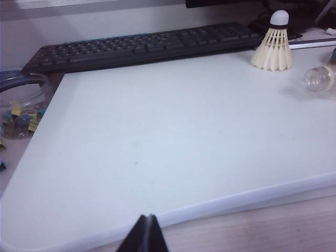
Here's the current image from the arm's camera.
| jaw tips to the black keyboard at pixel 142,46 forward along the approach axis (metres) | 0.396 |
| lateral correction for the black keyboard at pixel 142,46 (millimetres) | 50 left |
